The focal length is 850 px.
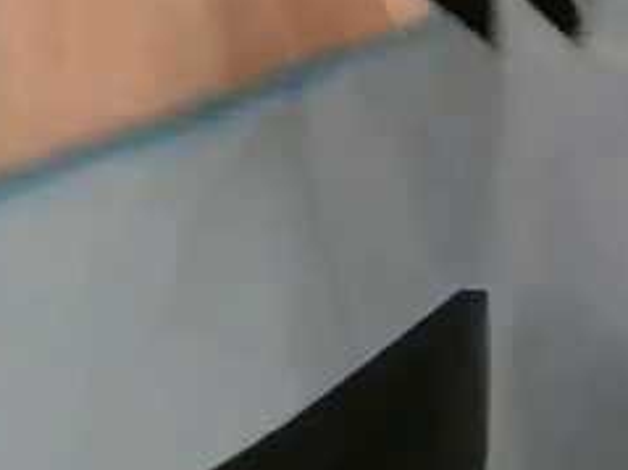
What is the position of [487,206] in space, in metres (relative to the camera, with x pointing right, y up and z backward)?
(0.034, 0.006, -0.166)

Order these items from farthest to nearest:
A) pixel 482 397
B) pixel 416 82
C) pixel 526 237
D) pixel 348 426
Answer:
pixel 416 82
pixel 526 237
pixel 482 397
pixel 348 426

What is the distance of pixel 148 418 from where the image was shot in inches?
7.14

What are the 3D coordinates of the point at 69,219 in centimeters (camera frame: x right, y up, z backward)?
(-5.3, 0.4, -20.9)

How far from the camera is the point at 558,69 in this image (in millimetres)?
170

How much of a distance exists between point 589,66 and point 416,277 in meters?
0.06

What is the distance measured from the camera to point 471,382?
3.38 inches

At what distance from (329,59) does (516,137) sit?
0.163 ft

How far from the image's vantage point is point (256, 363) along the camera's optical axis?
0.17 meters

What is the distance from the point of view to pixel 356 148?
0.18 metres

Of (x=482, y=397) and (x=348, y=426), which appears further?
(x=482, y=397)

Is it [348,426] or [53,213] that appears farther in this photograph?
[53,213]

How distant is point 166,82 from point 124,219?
0.113 ft

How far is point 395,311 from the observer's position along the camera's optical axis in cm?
16.7

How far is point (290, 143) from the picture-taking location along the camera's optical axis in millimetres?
191

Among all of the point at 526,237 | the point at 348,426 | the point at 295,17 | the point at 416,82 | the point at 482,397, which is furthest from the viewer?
the point at 295,17

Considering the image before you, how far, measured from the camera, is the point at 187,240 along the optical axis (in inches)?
7.60

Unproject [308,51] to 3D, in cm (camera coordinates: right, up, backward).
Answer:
(-0.1, 4.2, -19.9)

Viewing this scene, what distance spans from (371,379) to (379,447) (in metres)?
0.01

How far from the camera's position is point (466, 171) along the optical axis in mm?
171

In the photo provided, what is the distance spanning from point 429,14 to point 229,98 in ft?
0.16

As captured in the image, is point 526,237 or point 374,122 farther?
point 374,122
